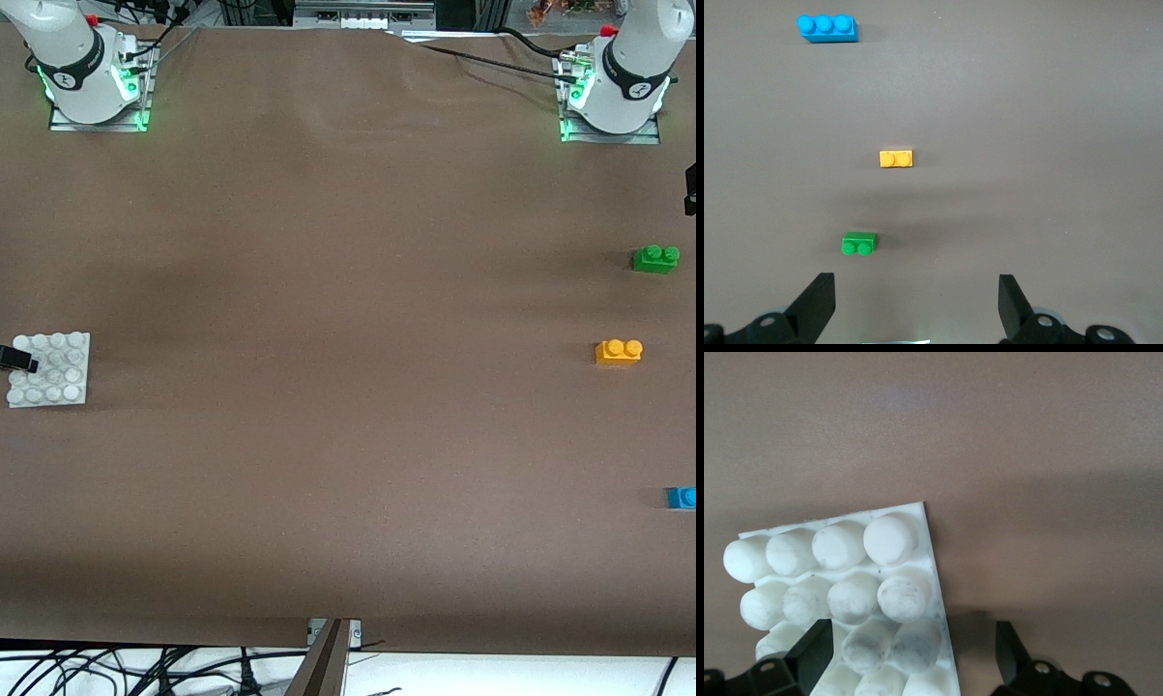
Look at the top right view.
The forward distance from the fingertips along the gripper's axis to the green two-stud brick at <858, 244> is 40 centimetres.
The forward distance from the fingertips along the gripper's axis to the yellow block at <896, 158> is 38 centimetres.
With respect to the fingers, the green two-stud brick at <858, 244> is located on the left.
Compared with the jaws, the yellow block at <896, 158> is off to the left.
